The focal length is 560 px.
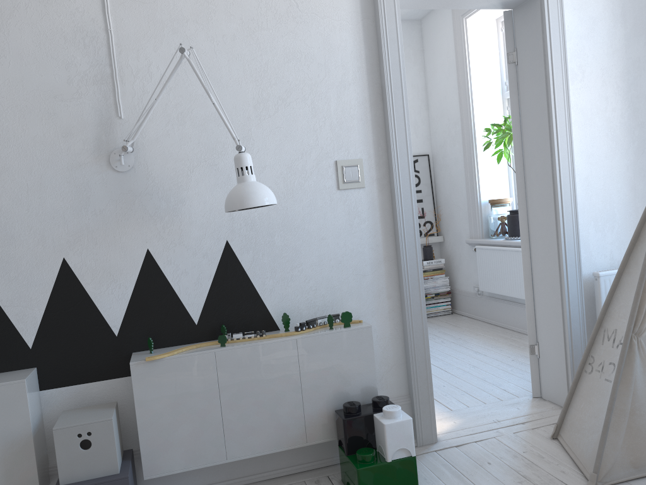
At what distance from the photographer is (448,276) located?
545cm

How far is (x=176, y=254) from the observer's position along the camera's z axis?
230cm

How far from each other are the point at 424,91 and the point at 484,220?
1.56m

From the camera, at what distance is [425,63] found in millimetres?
5592

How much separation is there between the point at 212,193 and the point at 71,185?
0.54 meters

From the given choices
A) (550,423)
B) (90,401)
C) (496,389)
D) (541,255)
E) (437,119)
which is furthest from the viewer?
(437,119)

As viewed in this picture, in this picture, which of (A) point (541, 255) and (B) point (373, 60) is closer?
(B) point (373, 60)

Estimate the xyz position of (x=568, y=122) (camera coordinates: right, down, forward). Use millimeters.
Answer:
(1193, -605, 2724)

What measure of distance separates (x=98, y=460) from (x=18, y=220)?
946 millimetres

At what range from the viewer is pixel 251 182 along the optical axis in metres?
2.09

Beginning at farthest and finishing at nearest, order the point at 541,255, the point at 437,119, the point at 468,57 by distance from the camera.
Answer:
the point at 437,119, the point at 468,57, the point at 541,255

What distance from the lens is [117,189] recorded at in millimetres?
2229

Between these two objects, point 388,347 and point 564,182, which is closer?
point 388,347

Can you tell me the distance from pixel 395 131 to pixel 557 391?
159 cm

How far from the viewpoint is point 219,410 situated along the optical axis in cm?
219

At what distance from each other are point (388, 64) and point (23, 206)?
161 centimetres

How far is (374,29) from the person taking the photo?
2493mm

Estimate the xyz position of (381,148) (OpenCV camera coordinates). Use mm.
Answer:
(263, -443, 2520)

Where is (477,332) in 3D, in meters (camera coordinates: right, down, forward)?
(1.28, 0.71, 4.64)

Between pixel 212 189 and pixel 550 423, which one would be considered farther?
pixel 550 423

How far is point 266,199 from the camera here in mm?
2064

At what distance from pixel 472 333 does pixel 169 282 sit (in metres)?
3.05

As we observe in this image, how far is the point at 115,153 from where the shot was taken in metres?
2.22
